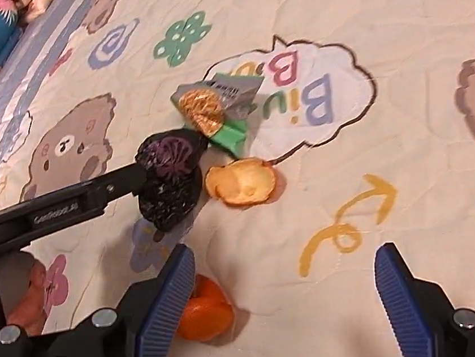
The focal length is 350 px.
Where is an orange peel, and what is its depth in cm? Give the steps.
Pixel: (243, 182)
Endpoints: (206, 191), (277, 176)
Apparent size = √((277 - 206)² + (191 - 176)²) = 73 px
Actual size ≈ 6.0 cm
Depth = focal length · actual size / apparent size = 350 · 6.0 / 73 = 28.8 cm
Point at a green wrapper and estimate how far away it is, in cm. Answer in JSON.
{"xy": [234, 135], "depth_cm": 30.1}
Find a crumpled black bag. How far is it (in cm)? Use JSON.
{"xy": [169, 183], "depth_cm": 27.9}
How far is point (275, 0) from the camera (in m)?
0.40
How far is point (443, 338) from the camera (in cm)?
7.4
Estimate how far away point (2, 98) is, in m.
0.87
